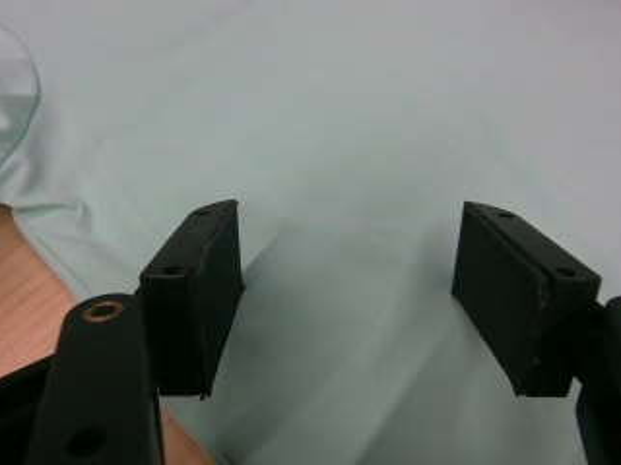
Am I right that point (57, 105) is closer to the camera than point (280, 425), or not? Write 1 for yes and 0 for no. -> 0
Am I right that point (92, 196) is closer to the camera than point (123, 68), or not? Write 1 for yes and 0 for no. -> 1
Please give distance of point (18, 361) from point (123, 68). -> 0.097 m.
